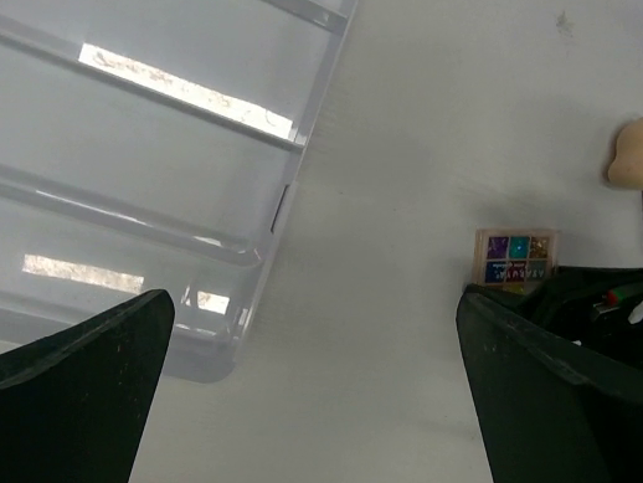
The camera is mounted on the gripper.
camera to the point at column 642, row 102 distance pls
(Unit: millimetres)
Approximately 382 millimeters.
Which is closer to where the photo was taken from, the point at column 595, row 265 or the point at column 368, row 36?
The point at column 368, row 36.
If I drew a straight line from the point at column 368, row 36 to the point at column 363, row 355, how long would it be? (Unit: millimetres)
Approximately 224 millimeters.
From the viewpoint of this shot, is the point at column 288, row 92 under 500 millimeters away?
Yep.
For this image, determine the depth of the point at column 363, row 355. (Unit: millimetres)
Approximately 360 millimeters.
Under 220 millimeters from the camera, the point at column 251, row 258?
Nope.
